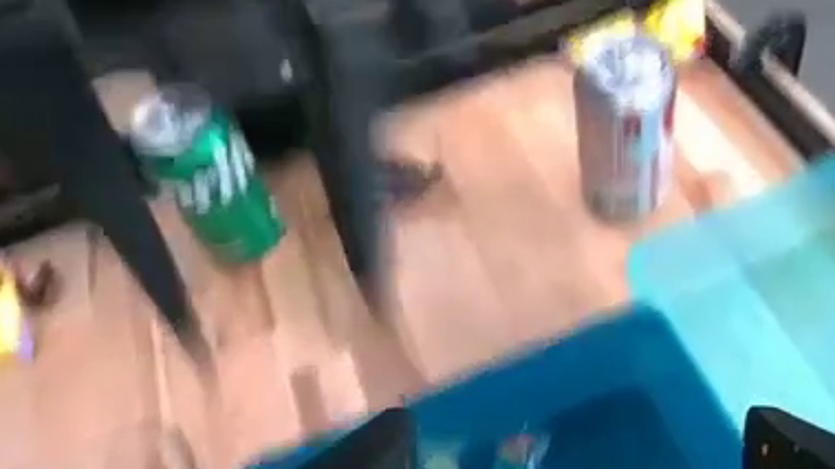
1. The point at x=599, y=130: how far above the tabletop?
Approximately 8.8 cm.
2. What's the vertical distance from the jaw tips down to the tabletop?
Approximately 30.9 cm.
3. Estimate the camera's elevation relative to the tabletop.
Approximately 41.1 cm.
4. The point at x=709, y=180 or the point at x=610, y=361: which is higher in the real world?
The point at x=610, y=361.
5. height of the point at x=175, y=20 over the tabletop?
Approximately 30.4 cm.
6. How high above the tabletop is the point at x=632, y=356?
Approximately 2.8 cm.
